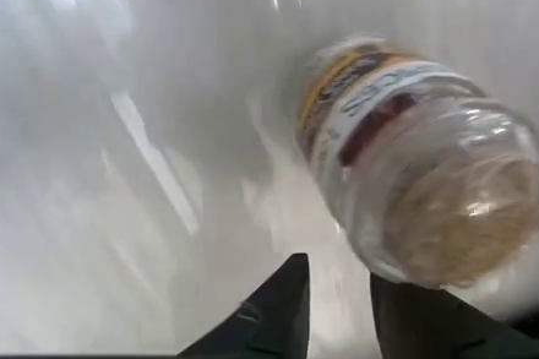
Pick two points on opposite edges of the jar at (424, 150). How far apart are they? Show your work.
Physical size ≈ 4.0 cm
Edges: (329, 206), (501, 105)
Size in the image = √((501 - 329)² + (206 - 105)²) = 199 px
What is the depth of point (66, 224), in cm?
12.0
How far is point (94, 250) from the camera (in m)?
0.127
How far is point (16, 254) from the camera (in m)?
0.121
